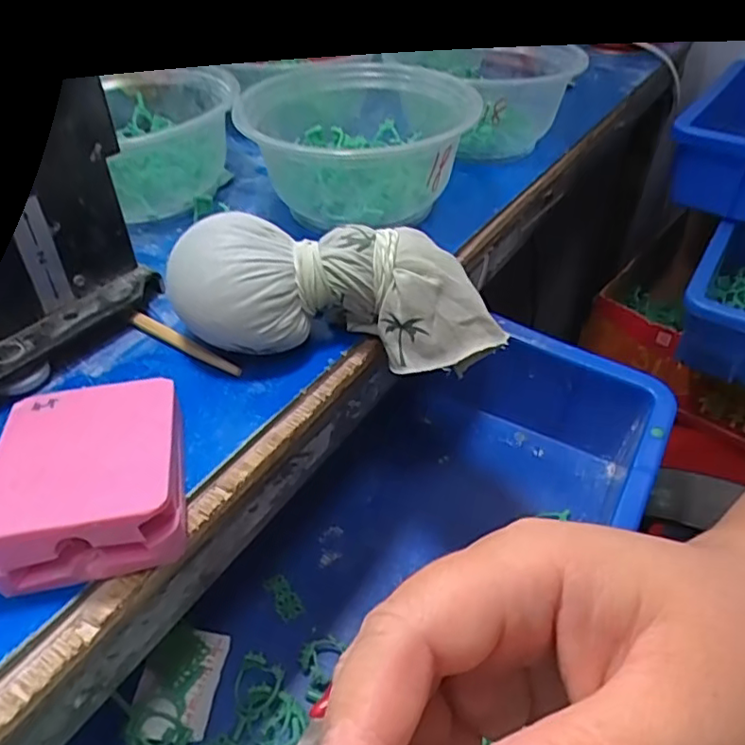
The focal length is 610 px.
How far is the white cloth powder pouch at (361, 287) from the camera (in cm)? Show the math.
Endpoints: (168, 300), (506, 333)
Real span ~ 14.8 cm
Apparent span = sqrt((506 - 168)**2 + (333 - 300)**2) = 340 px
Distance from the camera = focal length * real span / apparent span = 610 * 14.8 / 340 = 26.6 cm
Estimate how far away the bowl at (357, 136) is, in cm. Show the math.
Endpoints: (232, 114), (482, 114)
Real span ~ 14.8 cm
Apparent span = 482 - 232 = 250 px
Distance from the camera = focal length * real span / apparent span = 610 * 14.8 / 250 = 36.1 cm
